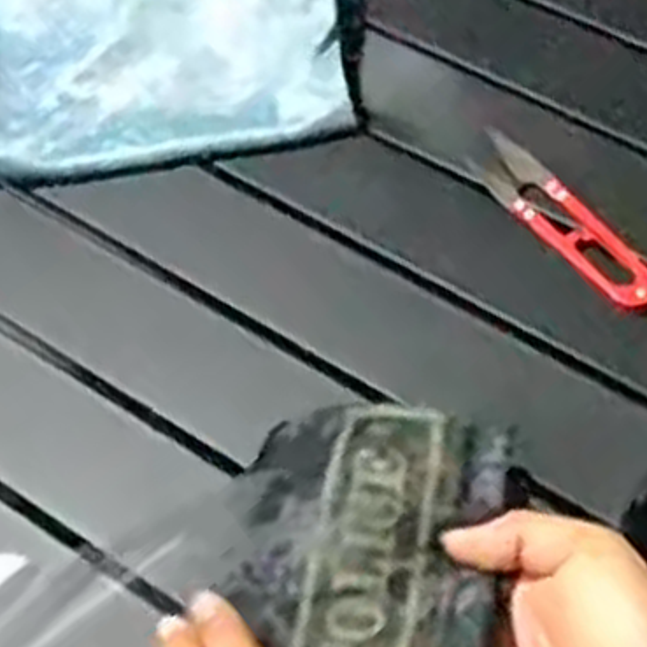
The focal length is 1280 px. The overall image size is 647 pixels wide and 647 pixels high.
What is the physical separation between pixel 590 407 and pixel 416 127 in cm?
16.8

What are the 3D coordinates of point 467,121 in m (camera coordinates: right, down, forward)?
(0.070, -0.098, 0.615)

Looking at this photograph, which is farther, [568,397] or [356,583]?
[568,397]

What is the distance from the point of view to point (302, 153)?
0.613 m

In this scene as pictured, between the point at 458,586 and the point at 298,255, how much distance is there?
0.663 feet

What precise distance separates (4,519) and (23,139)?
187mm

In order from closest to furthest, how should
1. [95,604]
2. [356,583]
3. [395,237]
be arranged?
[356,583]
[95,604]
[395,237]

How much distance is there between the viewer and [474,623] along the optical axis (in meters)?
0.427

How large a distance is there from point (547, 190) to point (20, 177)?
0.250 meters

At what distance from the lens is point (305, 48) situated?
0.626 m

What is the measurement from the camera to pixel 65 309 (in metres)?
0.587

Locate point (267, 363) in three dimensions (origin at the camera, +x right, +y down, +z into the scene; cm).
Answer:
(-2.4, 1.7, 56.3)

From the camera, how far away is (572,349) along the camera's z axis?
54.9 centimetres

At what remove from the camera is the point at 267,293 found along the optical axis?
1.932 feet

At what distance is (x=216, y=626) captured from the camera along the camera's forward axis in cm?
41.0

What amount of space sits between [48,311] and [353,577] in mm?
216

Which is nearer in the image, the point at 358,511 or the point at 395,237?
the point at 358,511

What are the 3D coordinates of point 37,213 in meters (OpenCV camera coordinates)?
(-0.134, -0.053, 0.615)

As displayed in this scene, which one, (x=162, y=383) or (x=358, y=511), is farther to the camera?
(x=162, y=383)

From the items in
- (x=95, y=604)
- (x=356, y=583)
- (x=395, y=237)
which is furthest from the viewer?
(x=395, y=237)

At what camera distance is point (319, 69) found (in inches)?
24.37

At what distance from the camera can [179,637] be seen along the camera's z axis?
1.357 ft

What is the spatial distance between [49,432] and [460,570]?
195 mm
